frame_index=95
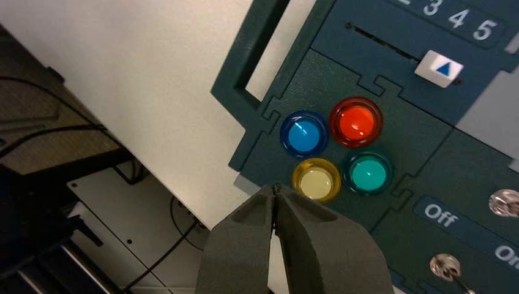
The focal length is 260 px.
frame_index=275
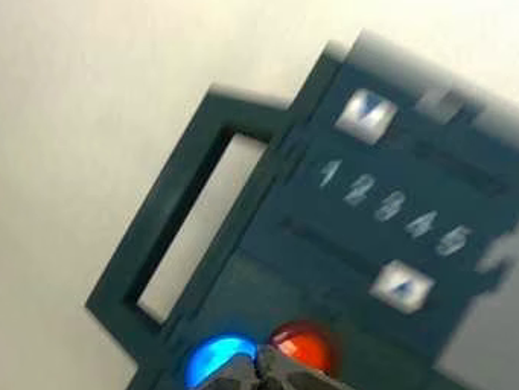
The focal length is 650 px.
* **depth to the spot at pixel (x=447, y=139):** 283 mm
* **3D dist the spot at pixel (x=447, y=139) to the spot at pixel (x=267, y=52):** 141 mm
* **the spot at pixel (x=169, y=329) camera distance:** 284 mm
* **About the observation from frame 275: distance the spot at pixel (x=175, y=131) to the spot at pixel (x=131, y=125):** 28 mm
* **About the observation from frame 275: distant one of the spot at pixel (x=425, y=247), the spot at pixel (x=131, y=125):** the spot at pixel (x=131, y=125)
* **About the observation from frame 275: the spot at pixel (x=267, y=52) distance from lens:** 386 mm
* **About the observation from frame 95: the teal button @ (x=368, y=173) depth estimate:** 162 mm
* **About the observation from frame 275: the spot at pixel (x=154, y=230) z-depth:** 292 mm
